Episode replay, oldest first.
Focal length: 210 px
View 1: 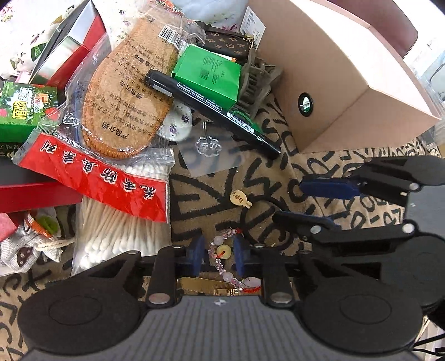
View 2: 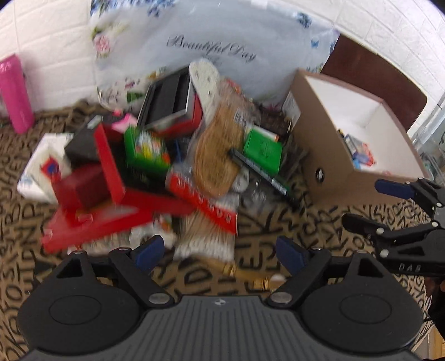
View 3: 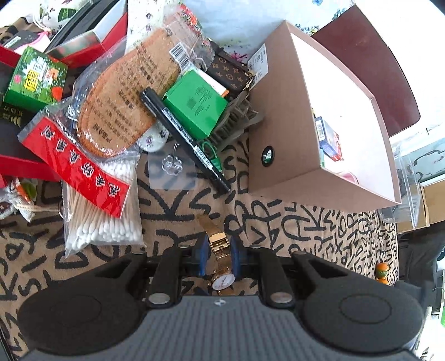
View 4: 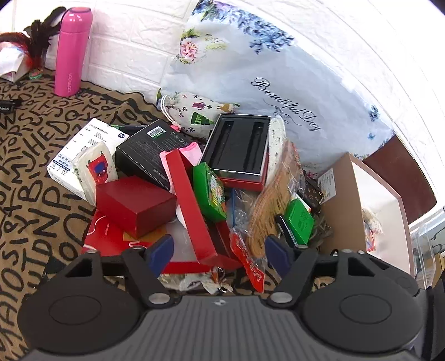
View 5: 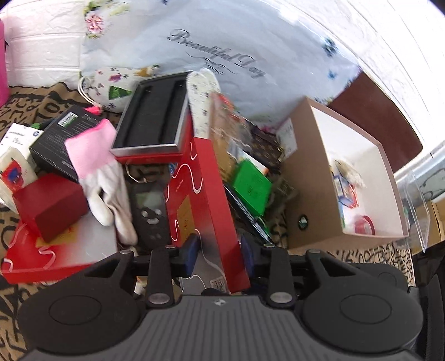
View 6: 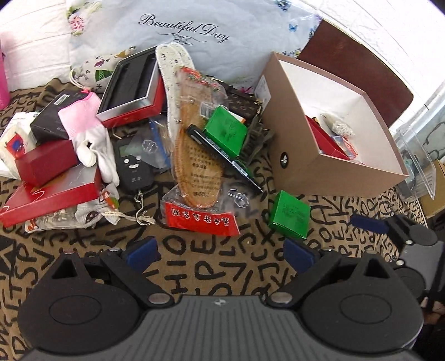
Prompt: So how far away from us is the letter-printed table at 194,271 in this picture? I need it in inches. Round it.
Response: 9

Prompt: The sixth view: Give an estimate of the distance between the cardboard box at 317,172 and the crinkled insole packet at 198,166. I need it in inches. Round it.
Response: 6

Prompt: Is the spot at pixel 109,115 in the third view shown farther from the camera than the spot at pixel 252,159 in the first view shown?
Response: No

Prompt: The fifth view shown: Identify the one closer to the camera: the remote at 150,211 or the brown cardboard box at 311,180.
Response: remote

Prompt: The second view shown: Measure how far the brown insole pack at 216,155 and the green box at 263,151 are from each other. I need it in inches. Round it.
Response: 3

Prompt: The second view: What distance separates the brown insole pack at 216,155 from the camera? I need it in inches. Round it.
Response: 11

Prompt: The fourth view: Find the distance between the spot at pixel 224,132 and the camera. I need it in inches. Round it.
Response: 13

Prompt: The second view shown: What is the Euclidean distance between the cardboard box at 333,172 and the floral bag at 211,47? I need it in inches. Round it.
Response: 12

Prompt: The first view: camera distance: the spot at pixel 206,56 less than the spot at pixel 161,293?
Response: No

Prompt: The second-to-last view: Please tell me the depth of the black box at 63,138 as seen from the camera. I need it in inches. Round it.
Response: 8

